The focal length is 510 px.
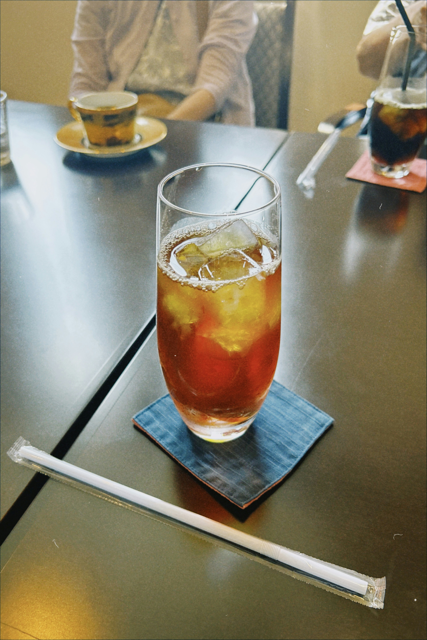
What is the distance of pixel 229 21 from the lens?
1.62 metres

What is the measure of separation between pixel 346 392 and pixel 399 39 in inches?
24.4

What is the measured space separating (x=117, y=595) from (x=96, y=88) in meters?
1.79

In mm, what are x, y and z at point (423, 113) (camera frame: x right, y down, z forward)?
(323, -317, 791)

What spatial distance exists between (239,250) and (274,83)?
5.80 feet

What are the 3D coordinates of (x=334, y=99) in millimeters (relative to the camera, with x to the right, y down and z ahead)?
(614, -1121, 2617)

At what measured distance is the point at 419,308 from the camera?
0.57m

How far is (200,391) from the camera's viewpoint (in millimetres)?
382

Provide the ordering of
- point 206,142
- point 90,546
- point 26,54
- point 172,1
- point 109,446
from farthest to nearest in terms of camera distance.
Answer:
point 26,54 > point 172,1 > point 206,142 > point 109,446 > point 90,546

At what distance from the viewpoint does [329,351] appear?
516mm

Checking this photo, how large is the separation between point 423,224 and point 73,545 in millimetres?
612

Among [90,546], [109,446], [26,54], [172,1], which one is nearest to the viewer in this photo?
[90,546]

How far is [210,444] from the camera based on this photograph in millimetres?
422

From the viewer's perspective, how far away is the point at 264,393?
1.34 ft

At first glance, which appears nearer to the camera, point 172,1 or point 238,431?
point 238,431

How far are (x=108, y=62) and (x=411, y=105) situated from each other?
1321mm

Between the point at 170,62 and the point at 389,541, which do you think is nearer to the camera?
the point at 389,541

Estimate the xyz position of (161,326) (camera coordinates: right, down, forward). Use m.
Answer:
(-0.04, 0.01, 0.39)

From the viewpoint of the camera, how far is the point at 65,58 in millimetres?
2648

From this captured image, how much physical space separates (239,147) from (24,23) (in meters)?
2.04

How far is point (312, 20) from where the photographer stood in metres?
2.45

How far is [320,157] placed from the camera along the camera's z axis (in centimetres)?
90

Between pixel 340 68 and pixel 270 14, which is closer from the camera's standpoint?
pixel 270 14
